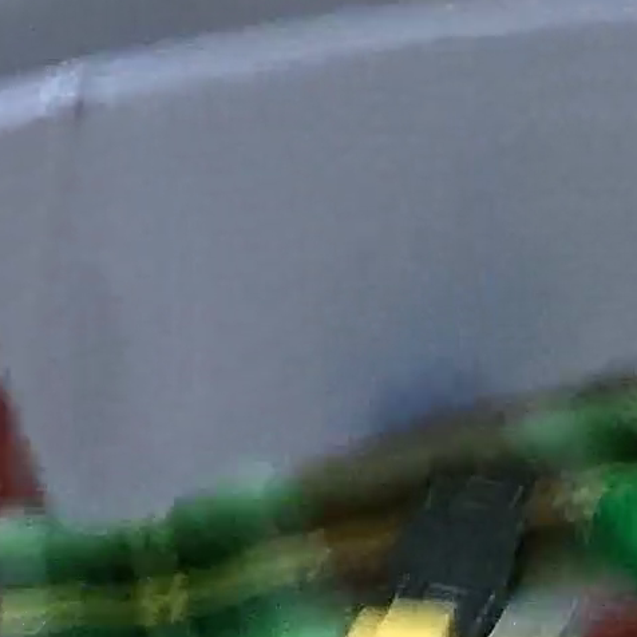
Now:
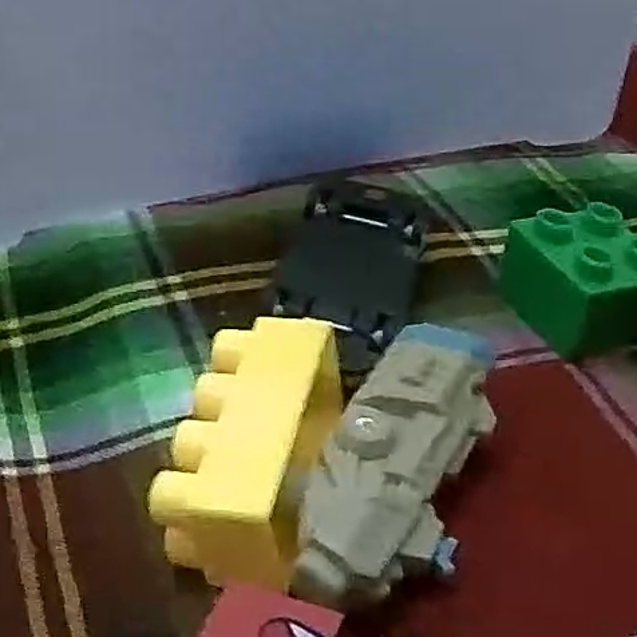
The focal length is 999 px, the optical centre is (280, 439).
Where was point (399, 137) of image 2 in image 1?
[509, 374]
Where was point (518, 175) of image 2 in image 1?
[613, 422]
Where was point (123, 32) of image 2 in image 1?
[255, 333]
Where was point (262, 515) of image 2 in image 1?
out of view
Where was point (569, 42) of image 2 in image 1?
out of view
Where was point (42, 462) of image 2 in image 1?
out of view
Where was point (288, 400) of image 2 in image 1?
out of view
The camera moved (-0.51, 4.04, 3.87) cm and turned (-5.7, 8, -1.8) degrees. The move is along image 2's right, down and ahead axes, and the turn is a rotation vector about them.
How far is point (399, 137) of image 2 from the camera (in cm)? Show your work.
In image 1: (509, 374)
Lens distortion: too large to triangulate
Depth ~ 27.5 cm
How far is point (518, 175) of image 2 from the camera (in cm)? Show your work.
In image 1: (613, 422)
Lens distortion: too large to triangulate
Depth ~ 27.5 cm
